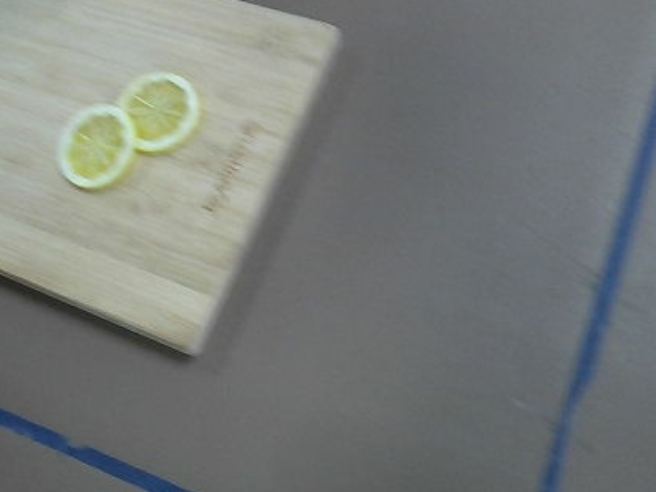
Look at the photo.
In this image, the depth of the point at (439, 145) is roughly 47.4 cm.
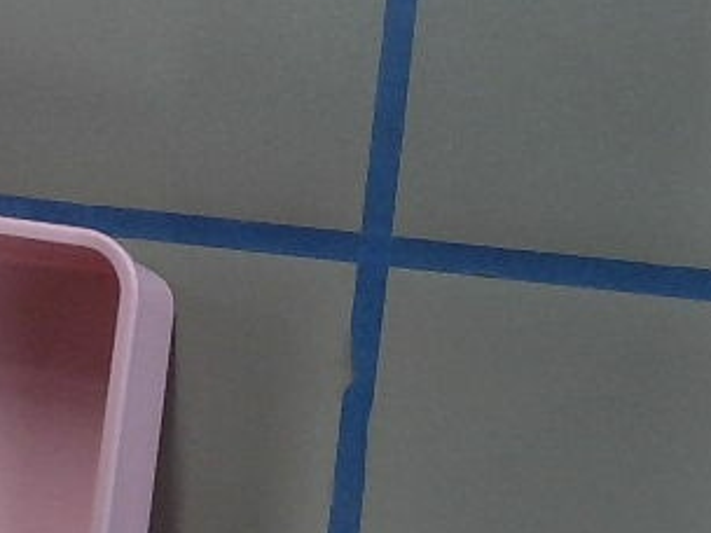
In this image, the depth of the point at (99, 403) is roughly 35.6 cm.
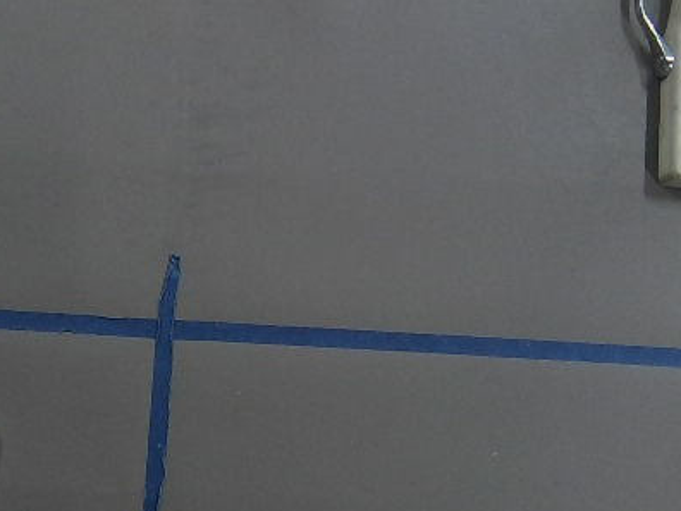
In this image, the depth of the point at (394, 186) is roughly 42.5 cm.
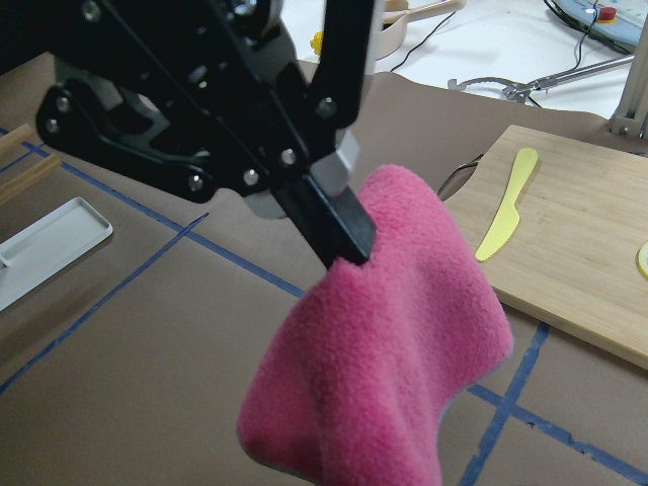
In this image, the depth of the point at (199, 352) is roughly 44.6 cm.
